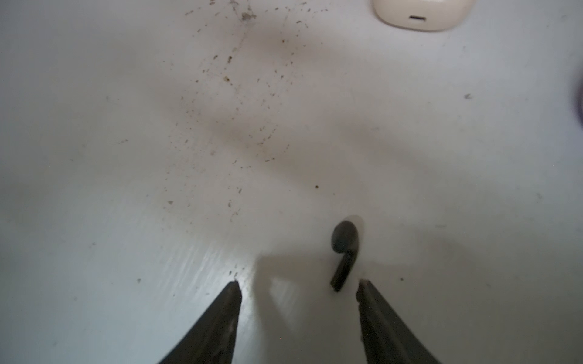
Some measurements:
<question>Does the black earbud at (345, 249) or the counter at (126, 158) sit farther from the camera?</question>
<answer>The counter is the farther one.</answer>
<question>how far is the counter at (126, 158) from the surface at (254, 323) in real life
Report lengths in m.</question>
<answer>I get 0.123 m.</answer>
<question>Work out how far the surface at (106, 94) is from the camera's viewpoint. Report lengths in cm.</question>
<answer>The camera is 14.2 cm from the surface at (106, 94).</answer>
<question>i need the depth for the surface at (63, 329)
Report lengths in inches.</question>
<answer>Roughly 4.5 in from the viewpoint.</answer>
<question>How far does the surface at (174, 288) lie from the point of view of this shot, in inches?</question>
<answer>Roughly 4.4 in.</answer>
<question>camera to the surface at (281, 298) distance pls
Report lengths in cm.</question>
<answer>Depth: 10.7 cm.</answer>
